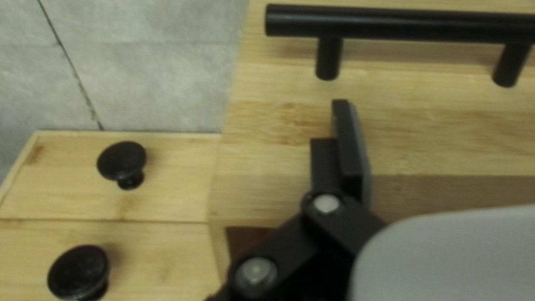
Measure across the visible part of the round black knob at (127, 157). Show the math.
Physical span ~ 2.9 cm
Edge pixels: (113, 180), (137, 143)
Apparent span = sqrt((137 - 113)**2 + (180 - 143)**2) = 44 px
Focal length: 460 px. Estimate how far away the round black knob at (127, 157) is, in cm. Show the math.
Distance from the camera = focal length * physical span / apparent span = 460 * 2.9 / 44 = 30.3 cm
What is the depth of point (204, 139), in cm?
34.0
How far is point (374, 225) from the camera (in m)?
0.097
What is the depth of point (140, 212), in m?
0.292
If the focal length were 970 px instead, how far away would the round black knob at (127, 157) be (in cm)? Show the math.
Distance from the camera = focal length * physical span / apparent span = 970 * 2.9 / 44 = 63.9 cm
